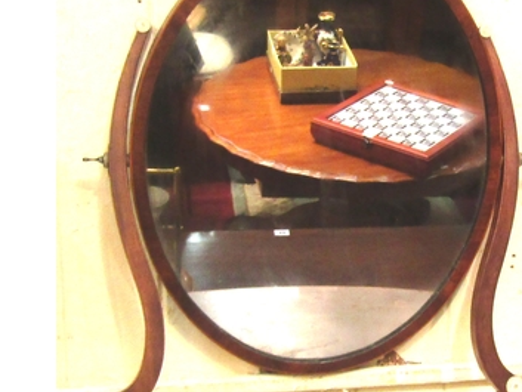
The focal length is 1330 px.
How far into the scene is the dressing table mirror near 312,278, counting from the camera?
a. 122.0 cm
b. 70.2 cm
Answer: a. 122.0 cm
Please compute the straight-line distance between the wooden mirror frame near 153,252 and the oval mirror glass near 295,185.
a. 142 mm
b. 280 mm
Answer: a. 142 mm
